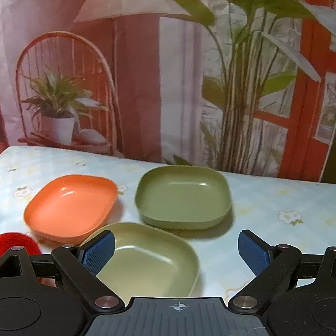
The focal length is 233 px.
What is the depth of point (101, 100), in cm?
55.4
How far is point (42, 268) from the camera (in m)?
0.075
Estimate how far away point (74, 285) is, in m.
0.061
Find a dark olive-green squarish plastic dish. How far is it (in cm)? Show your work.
Location: (184, 198)
Opposite edges: (135, 197), (231, 197)
Apparent size = 231 - 135 = 96 px
Real size: about 15.4 cm
Distance from the camera = focal length * real size / apparent size = 233 * 15.4 / 96 = 37.4 cm
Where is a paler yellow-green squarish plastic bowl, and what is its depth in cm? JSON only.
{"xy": [153, 263], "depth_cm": 28.1}
